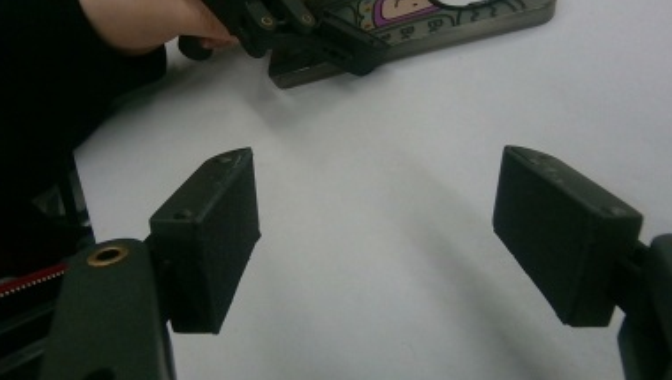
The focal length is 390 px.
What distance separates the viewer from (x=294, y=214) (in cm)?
19.0

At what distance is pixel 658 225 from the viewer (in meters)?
0.128

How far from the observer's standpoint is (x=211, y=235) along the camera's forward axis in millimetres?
75

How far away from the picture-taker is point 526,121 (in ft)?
0.550

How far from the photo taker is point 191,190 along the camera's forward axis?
0.082 metres

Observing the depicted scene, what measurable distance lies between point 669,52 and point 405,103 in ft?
0.380

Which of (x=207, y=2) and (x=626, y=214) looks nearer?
(x=626, y=214)

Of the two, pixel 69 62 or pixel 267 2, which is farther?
pixel 69 62

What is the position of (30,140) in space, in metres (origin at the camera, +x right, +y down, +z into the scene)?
(-0.212, -0.035, 0.273)

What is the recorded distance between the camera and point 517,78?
180 millimetres

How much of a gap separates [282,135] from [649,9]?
0.193 metres

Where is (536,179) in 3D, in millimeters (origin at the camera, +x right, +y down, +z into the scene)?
(46, -2, 87)

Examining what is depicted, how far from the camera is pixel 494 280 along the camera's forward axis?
0.459 ft

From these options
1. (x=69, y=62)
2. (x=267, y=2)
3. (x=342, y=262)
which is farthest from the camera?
(x=69, y=62)

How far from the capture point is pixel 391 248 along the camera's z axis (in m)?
0.161

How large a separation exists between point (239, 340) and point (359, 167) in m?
0.095

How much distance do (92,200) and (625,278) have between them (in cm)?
28.8

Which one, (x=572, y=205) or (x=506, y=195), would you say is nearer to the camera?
(x=572, y=205)

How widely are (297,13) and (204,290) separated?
154 millimetres

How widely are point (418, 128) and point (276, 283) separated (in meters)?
0.100

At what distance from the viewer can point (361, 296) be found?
0.156 metres

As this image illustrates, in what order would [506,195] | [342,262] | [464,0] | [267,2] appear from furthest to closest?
[464,0] → [267,2] → [342,262] → [506,195]

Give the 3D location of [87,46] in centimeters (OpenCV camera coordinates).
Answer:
(-15.9, -9.2, 24.9)
